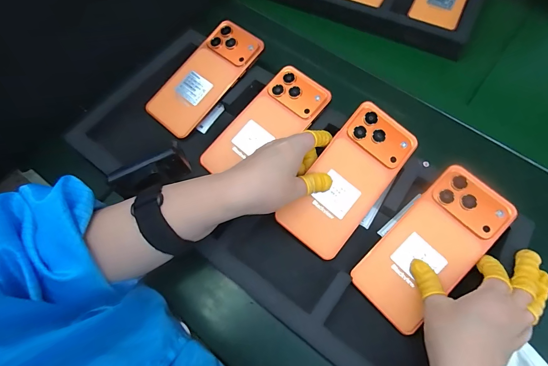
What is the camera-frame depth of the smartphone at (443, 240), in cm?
29.6
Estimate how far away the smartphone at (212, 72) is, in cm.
39.4
